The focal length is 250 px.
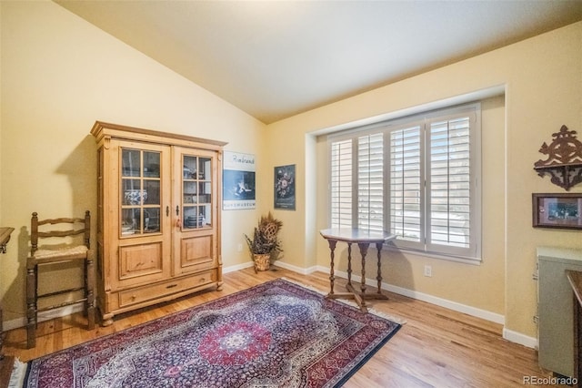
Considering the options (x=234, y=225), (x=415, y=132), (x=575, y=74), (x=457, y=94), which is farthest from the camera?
(x=234, y=225)

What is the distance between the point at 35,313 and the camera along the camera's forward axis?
2070 mm

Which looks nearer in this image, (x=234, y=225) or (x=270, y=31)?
(x=270, y=31)

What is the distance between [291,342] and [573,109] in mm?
2804

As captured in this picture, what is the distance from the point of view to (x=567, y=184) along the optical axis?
187 cm

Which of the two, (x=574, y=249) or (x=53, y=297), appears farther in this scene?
(x=53, y=297)

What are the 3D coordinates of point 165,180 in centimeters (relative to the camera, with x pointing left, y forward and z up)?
(138, 271, 14)

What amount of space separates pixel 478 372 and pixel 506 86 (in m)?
2.25

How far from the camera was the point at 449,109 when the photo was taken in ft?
8.78

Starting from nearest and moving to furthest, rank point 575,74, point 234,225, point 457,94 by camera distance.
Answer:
1. point 575,74
2. point 457,94
3. point 234,225

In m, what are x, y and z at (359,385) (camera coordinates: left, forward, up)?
(-0.44, 1.59, -1.23)

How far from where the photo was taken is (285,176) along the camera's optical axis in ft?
13.5

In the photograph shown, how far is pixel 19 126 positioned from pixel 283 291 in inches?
125

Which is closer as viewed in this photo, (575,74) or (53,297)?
(575,74)

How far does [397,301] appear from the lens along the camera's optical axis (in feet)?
9.29

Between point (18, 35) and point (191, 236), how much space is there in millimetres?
2493

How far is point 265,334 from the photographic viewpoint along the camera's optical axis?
2.14 metres

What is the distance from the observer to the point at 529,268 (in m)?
2.00

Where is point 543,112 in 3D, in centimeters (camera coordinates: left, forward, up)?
(-199, 196, 64)

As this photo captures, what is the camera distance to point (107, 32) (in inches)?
110

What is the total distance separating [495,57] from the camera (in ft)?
7.16

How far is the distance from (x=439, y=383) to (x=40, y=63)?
432 centimetres

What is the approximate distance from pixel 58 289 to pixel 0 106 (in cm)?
182
